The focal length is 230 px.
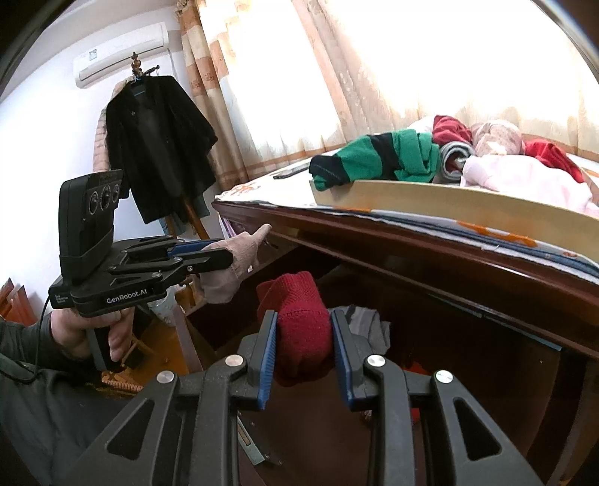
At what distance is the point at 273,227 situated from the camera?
347 millimetres

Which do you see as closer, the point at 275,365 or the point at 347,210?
the point at 275,365

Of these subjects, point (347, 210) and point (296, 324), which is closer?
point (296, 324)

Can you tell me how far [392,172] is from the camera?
0.20 meters

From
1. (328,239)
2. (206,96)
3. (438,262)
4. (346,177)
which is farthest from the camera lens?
(206,96)

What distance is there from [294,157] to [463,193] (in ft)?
3.21

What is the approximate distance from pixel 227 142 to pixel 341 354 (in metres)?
1.63

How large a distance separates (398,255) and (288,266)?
218 mm

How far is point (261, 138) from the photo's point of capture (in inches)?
43.38

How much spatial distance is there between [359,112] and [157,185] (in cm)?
106.9

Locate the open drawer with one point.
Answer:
[430,374]

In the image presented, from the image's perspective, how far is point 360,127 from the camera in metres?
0.71

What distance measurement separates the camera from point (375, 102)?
593 mm

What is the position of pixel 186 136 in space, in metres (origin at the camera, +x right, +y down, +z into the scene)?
(-0.629, -0.658, 1.020)

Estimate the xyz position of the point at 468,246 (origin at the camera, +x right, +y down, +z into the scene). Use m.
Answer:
(0.106, -0.007, 0.118)

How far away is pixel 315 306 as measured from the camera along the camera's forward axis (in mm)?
122

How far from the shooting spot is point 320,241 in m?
0.26

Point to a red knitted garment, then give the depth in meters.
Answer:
[303,329], 0.110 meters

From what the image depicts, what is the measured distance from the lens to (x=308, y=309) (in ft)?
0.39
